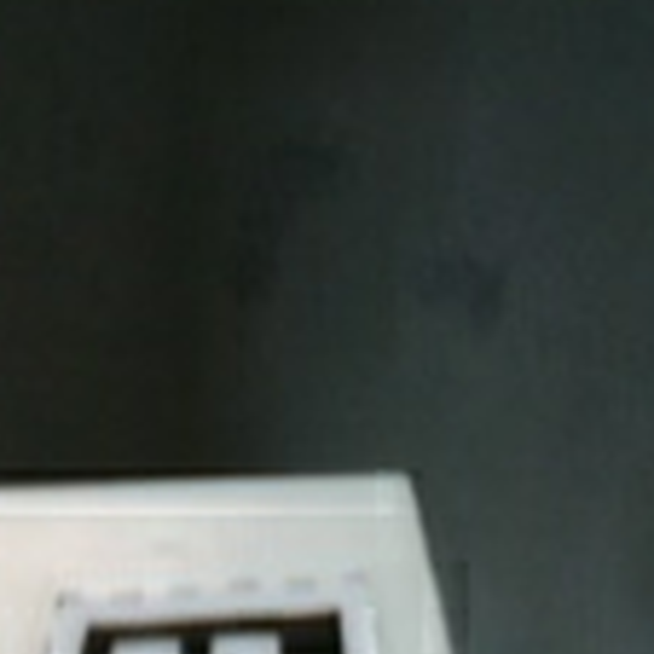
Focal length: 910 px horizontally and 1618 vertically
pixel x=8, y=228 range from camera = 5.2 in.
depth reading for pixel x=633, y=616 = 5.9 in.
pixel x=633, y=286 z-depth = 5.6 in.
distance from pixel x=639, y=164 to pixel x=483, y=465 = 1.4 in.
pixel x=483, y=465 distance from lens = 5.7 in.
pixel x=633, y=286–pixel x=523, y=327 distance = 0.7 in.
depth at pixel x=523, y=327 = 5.6 in.
